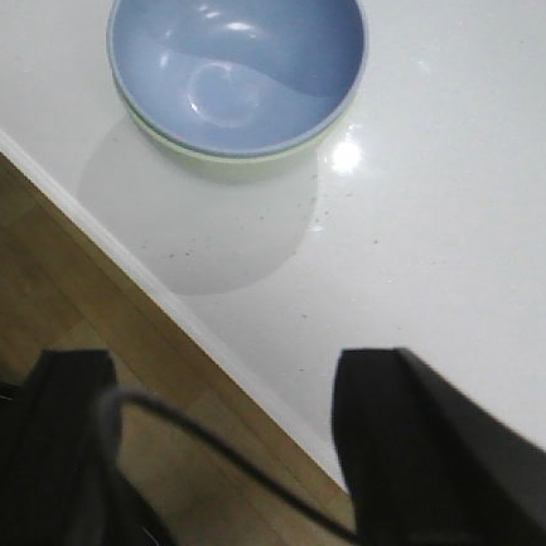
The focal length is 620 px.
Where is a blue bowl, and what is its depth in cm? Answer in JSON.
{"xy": [236, 35], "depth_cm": 37.7}
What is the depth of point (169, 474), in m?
1.031
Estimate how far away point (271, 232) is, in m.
0.353
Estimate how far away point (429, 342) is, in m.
0.326
